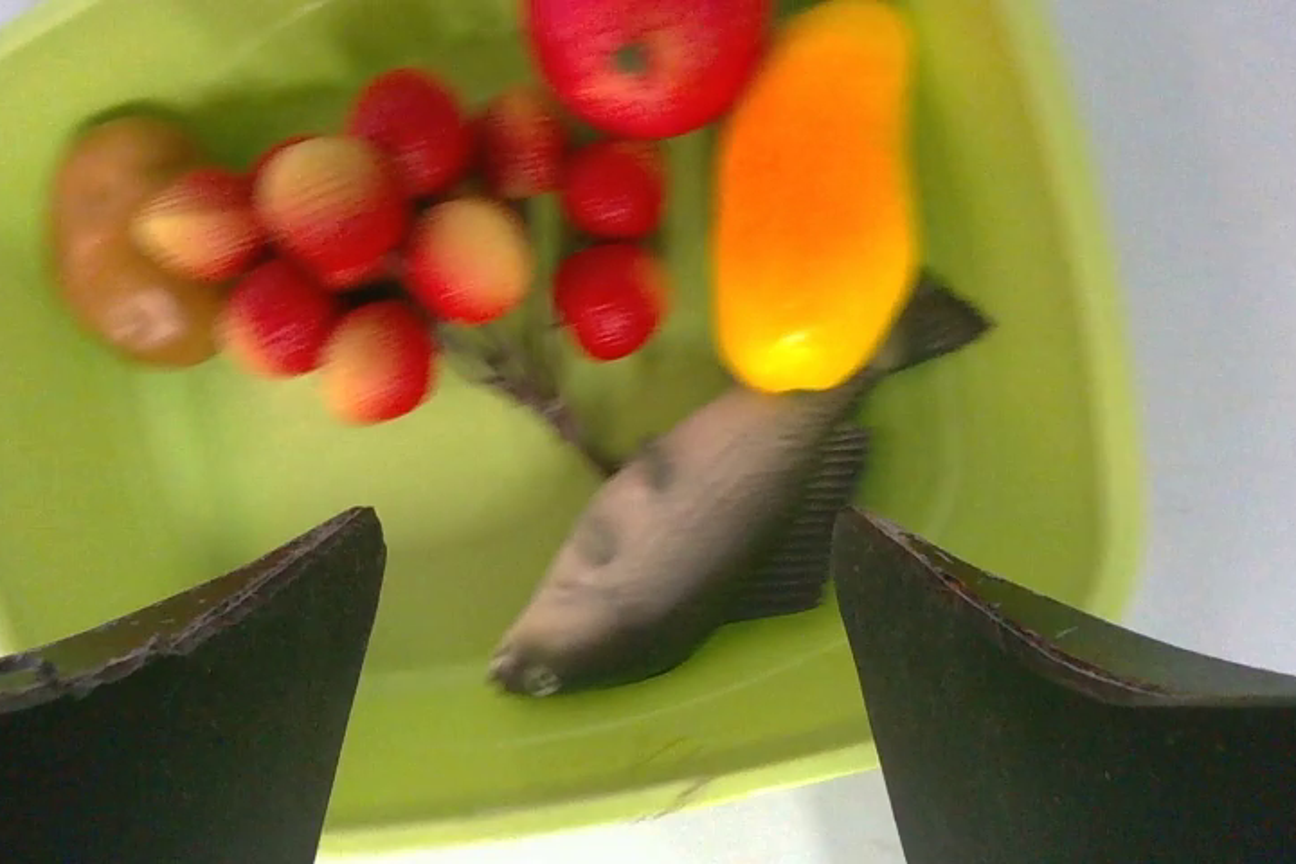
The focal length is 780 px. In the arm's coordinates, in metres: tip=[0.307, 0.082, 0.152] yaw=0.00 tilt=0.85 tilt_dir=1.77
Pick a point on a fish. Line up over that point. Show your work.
Fish: at (686, 540)
Going straight down, the gripper lands at: (682, 470)
Error right in the image ~ 0.002 m
Error up in the image ~ -0.023 m
Image right, in the arm's axes = (cos(yaw), sin(yaw)) = (cos(0.00), sin(0.00)) = (1.000, 0.000)
Image up, in the arm's axes = (-sin(yaw), cos(yaw)) = (0.000, 1.000)
Move = error right * image right + error up * image up = 0.002 * (1.000, 0.000) + (-0.023) * (0.000, 1.000) = (0.002, -0.023) m
New position = tip + move = (0.307, 0.082) + (0.002, -0.023) = (0.309, 0.059) m
Distance to move = sqrt(0.002**2 + (-0.023)**2) = 0.023 m
Lined up to begin with (within 0.02 m)? 0.023 >= 0.02, so no
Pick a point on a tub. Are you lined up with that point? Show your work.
Tub: at (56, 504)
Going straight down, the gripper lands at: (682, 470)
Error right in the image ~ -0.233 m
Error up in the image ~ -0.017 m
Image right, in the arm's axes = (cos(yaw), sin(yaw)) = (cos(0.00), sin(0.00)) = (1.000, 0.000)
Image up, in the arm's axes = (-sin(yaw), cos(yaw)) = (0.000, 1.000)
Move = error right * image right + error up * image up = -0.233 * (1.000, 0.000) + (-0.017) * (0.000, 1.000) = (-0.233, -0.017) m
New position = tip + move = (0.307, 0.082) + (-0.233, -0.017) = (0.074, 0.065) m
Distance to move = sqrt((-0.233)**2 + (-0.017)**2) = 0.234 m
Lined up (within 0.02 m)? 0.234 >= 0.02, so no
